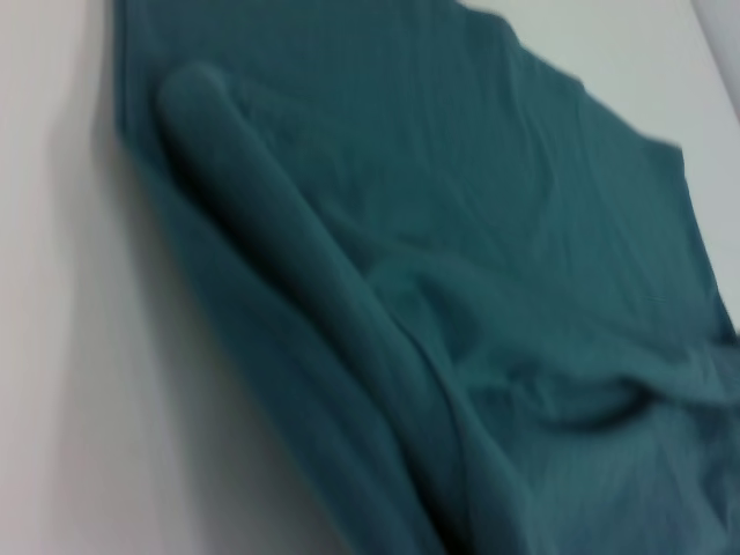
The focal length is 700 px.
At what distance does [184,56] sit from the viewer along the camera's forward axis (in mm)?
282

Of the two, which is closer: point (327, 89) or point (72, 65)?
point (72, 65)

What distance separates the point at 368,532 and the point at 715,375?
0.36 meters

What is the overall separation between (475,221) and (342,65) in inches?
4.25

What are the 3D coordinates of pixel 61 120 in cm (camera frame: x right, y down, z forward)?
(-9.8, -5.3, 23.2)

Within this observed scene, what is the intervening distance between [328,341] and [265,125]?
0.320 ft

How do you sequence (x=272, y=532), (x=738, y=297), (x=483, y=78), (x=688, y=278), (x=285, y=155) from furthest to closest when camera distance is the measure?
(x=738, y=297) → (x=688, y=278) → (x=483, y=78) → (x=285, y=155) → (x=272, y=532)

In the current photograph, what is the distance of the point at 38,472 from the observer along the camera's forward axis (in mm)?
186

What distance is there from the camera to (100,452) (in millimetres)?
198

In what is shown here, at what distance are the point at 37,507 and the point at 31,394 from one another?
0.03 metres

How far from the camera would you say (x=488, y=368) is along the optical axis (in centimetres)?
33.8

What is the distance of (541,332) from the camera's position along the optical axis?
1.242ft

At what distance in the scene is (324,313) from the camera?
0.27 m

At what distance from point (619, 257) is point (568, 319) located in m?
0.11

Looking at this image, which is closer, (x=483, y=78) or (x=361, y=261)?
(x=361, y=261)

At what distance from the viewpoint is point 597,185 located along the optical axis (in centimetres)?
51.2

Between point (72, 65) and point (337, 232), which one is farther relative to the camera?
point (337, 232)

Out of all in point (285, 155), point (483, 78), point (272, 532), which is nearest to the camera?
point (272, 532)

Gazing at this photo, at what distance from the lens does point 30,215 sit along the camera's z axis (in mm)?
212

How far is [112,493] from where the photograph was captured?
196mm

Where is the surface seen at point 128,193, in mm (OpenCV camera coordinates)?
(-79, -30, 238)

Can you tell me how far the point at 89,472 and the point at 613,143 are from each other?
1.616 feet

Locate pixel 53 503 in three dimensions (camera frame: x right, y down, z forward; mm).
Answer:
(-81, 58, 185)
